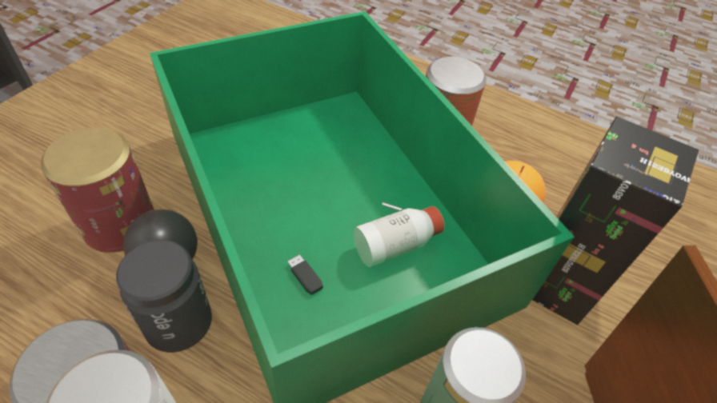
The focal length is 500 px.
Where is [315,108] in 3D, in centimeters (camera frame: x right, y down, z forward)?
(-5.8, -12.6, 67.1)

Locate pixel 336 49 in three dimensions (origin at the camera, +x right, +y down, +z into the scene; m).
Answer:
(-0.028, -0.194, 0.631)

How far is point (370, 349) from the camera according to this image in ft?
1.24

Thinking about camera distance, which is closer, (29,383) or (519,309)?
(29,383)

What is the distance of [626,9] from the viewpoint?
223.1 centimetres

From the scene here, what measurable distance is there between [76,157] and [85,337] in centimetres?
15.6

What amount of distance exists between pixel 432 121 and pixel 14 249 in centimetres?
45.1

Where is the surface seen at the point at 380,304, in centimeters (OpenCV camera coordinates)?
(2.2, 10.1, 48.5)

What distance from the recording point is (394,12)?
81.79 inches

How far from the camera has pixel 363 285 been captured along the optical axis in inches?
19.59

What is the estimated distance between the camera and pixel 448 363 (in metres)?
0.32

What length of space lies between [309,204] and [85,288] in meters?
0.24

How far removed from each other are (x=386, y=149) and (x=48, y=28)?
178.8cm

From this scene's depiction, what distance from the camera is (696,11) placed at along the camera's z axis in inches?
88.97

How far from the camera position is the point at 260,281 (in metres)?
0.49

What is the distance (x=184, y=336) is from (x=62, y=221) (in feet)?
0.72

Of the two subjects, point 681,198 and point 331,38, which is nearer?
point 681,198

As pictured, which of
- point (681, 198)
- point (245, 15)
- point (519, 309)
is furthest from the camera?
point (245, 15)

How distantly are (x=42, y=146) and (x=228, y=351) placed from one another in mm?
363

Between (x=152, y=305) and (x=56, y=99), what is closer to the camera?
(x=152, y=305)

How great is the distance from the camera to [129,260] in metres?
0.39

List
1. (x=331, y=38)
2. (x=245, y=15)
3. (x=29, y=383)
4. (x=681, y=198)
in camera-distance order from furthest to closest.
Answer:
(x=245, y=15) > (x=331, y=38) > (x=29, y=383) > (x=681, y=198)

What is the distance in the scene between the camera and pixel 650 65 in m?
1.94
